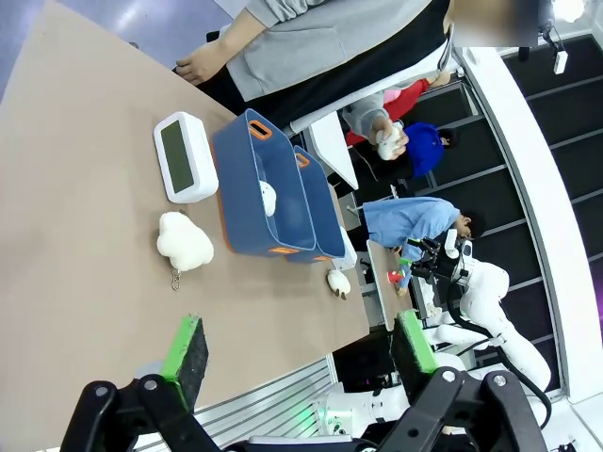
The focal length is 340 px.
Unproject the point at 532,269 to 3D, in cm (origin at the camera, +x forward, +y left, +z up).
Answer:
(392.5, -318.0, -53.2)

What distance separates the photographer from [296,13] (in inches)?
24.94

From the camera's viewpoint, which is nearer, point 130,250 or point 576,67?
point 130,250

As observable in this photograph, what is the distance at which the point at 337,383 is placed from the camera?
1171 mm

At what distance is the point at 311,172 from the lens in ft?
3.16

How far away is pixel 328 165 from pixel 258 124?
89.0 centimetres

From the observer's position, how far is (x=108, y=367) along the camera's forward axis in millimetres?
319

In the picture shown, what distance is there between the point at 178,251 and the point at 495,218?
4884mm

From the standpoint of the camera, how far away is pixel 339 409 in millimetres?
987

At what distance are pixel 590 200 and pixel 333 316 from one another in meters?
4.55

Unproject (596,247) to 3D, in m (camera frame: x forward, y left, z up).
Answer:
(3.280, -3.893, -0.212)

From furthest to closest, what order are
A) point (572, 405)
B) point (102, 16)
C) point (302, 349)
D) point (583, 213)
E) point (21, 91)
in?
point (583, 213)
point (572, 405)
point (102, 16)
point (302, 349)
point (21, 91)

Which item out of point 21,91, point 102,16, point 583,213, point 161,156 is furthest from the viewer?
point 583,213

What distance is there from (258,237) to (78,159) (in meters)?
0.31

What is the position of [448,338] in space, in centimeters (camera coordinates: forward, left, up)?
(188.1, -90.0, -65.5)

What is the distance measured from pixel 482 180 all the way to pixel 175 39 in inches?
173.01

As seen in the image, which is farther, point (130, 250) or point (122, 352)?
point (130, 250)

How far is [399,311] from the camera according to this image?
2.32 metres

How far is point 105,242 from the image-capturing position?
0.37m

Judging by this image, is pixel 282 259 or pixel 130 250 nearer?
pixel 130 250

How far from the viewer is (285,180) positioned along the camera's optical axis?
77.9cm

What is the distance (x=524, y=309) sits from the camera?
12.786 ft

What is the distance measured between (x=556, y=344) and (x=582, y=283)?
88.4 cm
